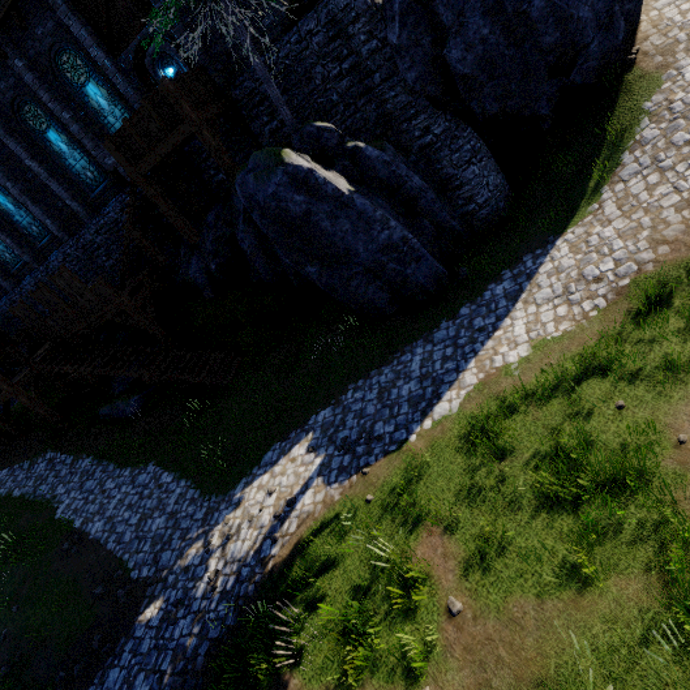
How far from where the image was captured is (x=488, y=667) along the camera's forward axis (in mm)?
5744

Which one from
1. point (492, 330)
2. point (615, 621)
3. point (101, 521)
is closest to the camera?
point (615, 621)

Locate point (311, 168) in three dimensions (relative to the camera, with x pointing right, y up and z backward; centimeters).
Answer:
(-91, 470, -1140)

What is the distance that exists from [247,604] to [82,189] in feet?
60.2

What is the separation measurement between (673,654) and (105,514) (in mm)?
15258

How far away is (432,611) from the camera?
6.68 meters

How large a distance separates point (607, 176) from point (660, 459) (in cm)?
832

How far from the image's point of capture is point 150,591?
10866 millimetres

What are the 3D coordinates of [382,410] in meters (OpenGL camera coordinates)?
(0.99, -1.74, -10.93)

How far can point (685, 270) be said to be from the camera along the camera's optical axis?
8.57m

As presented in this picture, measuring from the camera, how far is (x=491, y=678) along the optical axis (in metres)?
5.63

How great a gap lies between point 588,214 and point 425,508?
8802mm

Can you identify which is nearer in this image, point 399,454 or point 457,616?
point 457,616

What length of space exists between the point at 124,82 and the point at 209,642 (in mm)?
17596

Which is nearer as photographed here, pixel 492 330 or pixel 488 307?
pixel 492 330

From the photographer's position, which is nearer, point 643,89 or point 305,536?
point 305,536

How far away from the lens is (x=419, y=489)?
27.9ft

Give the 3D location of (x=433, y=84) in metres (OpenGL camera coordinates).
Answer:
(2.57, 7.54, -12.49)

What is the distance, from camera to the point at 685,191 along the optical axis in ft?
31.4

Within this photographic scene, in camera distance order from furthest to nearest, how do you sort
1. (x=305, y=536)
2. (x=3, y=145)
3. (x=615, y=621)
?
(x=3, y=145)
(x=305, y=536)
(x=615, y=621)

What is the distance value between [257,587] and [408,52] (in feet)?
46.3

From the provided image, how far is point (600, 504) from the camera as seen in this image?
630 cm

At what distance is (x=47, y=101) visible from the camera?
1583 centimetres
